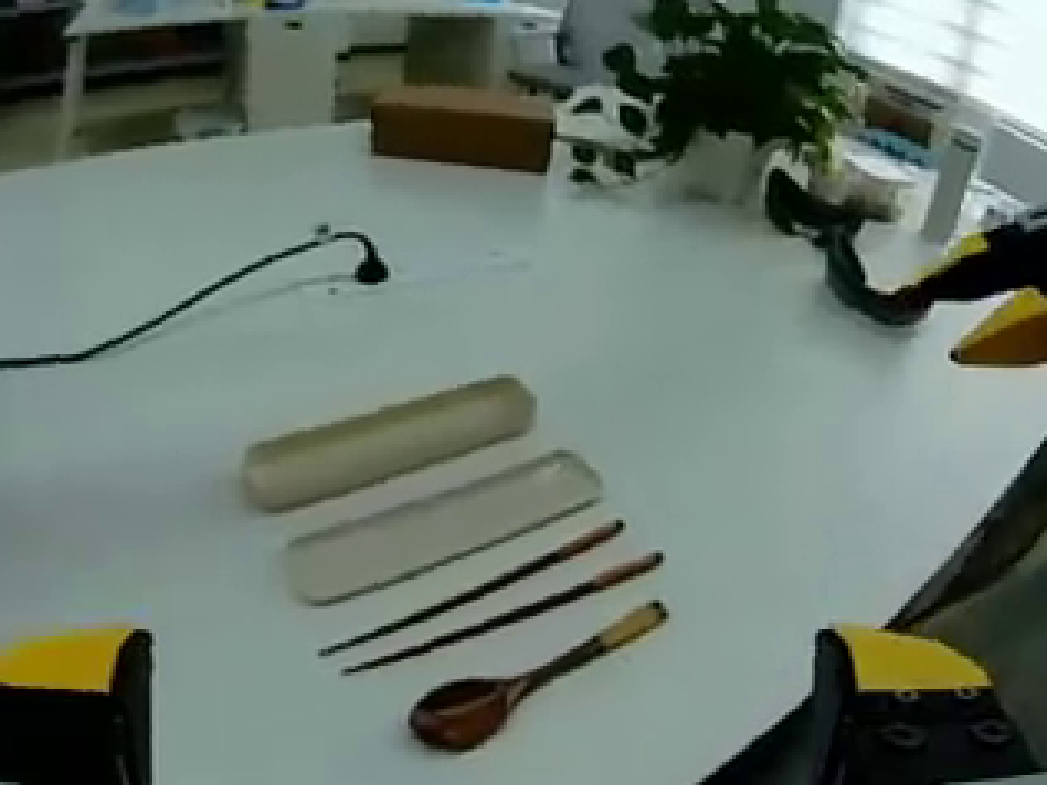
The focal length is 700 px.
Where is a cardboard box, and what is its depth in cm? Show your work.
Location: (465, 127)
Opposite edges: (371, 115), (552, 135)
Size in pixels = √((552 − 371)² + (135 − 115)²) = 182 px
Real size ≈ 30.2 cm
Distance = focal length × real size / size in pixels = 700 × 30.2 / 182 = 116.2 cm
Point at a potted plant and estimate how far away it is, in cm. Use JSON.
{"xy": [753, 81], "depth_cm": 103.6}
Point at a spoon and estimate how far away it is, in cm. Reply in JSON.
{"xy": [458, 717], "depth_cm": 33.4}
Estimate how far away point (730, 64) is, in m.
1.038
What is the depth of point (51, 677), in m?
0.076
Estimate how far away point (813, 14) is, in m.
2.844
